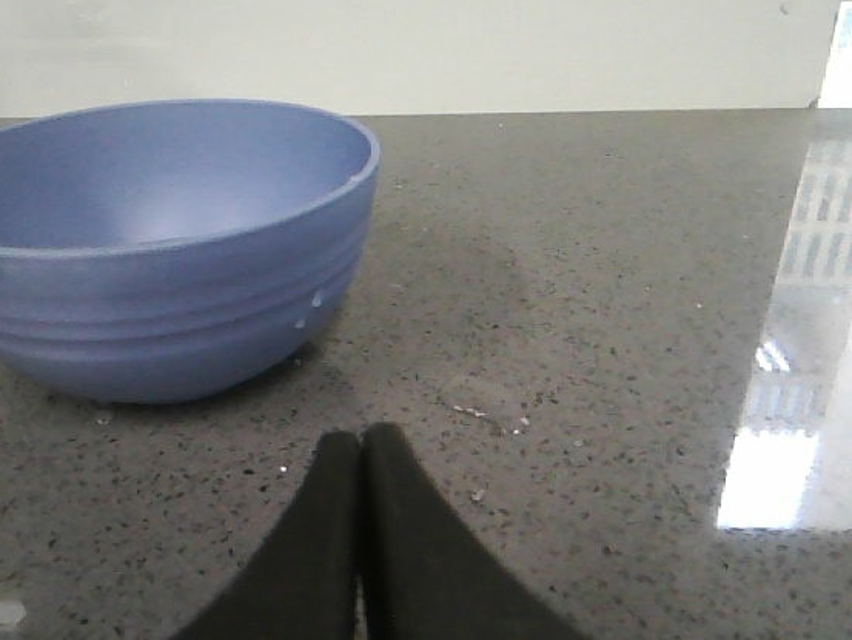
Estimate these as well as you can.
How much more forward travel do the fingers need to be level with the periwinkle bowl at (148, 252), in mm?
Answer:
71 millimetres
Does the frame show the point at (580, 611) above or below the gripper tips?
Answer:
below
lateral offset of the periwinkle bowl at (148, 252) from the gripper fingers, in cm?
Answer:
left 5.1 centimetres
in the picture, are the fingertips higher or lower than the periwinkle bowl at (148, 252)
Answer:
lower
